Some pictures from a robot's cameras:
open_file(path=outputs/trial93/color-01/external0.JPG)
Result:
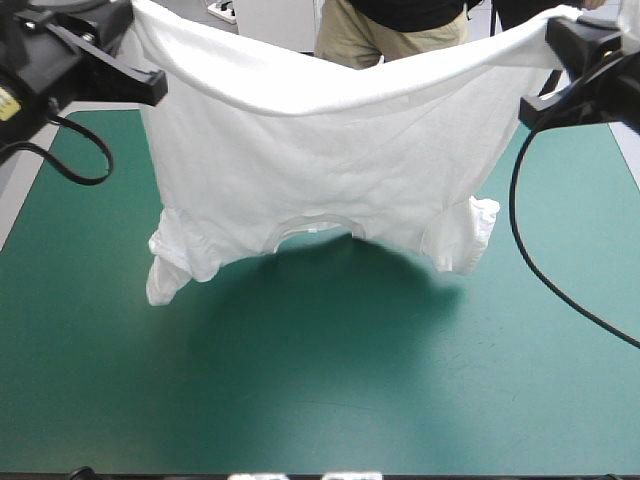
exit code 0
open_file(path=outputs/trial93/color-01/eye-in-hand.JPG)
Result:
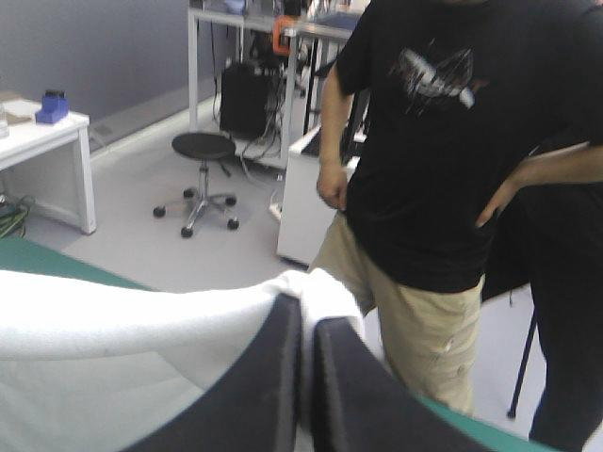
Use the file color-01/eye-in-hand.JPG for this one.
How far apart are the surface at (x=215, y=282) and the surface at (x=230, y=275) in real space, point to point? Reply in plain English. The 3D distance between the surface at (x=215, y=282) and the surface at (x=230, y=275) comes to 0.09 meters.
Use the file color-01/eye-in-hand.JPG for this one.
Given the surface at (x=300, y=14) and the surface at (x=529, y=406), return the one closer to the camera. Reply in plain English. Depth-wise, of the surface at (x=300, y=14) and the surface at (x=529, y=406), the nearer is the surface at (x=529, y=406).
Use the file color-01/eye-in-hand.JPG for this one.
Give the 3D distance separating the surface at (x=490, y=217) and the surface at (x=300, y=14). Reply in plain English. A straight line from the surface at (x=490, y=217) to the surface at (x=300, y=14) would be 2.13 meters long.
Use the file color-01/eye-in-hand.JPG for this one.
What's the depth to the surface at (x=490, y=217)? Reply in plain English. The surface at (x=490, y=217) has a depth from the camera of 0.86 meters.
